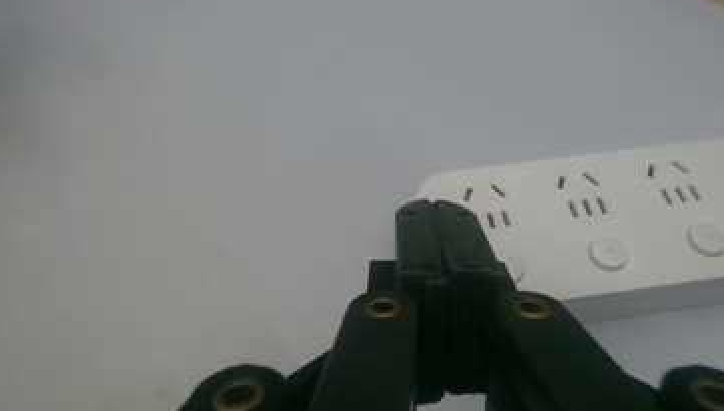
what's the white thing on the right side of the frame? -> It's a white power strip with several outlets and round buttons.
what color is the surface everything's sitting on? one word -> Grey
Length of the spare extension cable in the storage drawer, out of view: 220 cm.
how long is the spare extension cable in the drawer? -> The spare extension cable is 220 cm long.
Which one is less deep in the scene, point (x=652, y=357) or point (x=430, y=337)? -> point (x=430, y=337)
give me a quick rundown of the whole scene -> A black gripper with its jaws closed reaches up from the bottom of the frame. Beyond it, a white multi-outlet power strip lies on a plain pale grey surface and runs off the right edge. The rest of the view is mostly empty.
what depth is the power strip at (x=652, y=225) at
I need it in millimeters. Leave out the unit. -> 173
